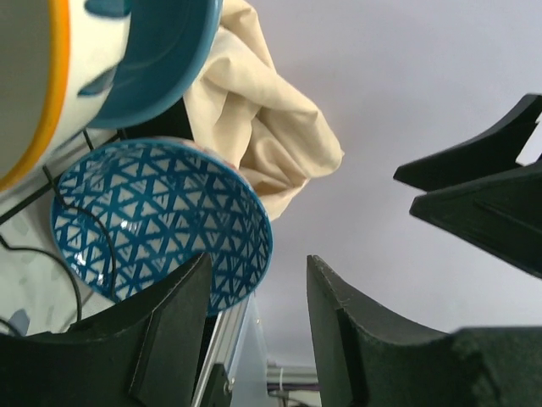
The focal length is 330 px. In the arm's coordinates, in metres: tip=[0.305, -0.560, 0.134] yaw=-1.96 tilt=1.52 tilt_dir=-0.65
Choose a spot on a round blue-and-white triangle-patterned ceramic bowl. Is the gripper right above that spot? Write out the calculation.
Round blue-and-white triangle-patterned ceramic bowl: pixel (170, 203)
Where the gripper would land: (26, 273)
Gap right in the image ~ 0.036 m
Gap up in the image ~ 0.054 m
Image right, in the arm's axes = (cos(yaw), sin(yaw)) = (cos(-1.96), sin(-1.96)) = (-0.379, -0.925)
Image up, in the arm's axes = (-sin(yaw), cos(yaw)) = (0.925, -0.379)
Move = gap right * image right + gap up * image up = 0.036 * (-0.379, -0.925) + 0.054 * (0.925, -0.379) = (0.036, -0.054) m
New position = tip + move = (0.305, -0.560) + (0.036, -0.054) = (0.341, -0.614) m
Distance to move = sqrt(0.036**2 + (-0.054)**2) = 0.065 m
Lined up (within 0.02 m)? 0.065 >= 0.02, so no
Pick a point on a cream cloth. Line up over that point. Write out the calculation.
Cream cloth: pixel (249, 116)
Where the gripper would land: (26, 273)
Gap right in the image ~ 0.103 m
Gap up in the image ~ 0.179 m
Image right, in the arm's axes = (cos(yaw), sin(yaw)) = (cos(-1.96), sin(-1.96)) = (-0.379, -0.925)
Image up, in the arm's axes = (-sin(yaw), cos(yaw)) = (0.925, -0.379)
Move = gap right * image right + gap up * image up = 0.103 * (-0.379, -0.925) + 0.179 * (0.925, -0.379) = (0.127, -0.163) m
New position = tip + move = (0.305, -0.560) + (0.127, -0.163) = (0.432, -0.723) m
Distance to move = sqrt(0.127**2 + (-0.163)**2) = 0.207 m
Lined up to begin with (within 0.02 m)? 0.207 >= 0.02, so no
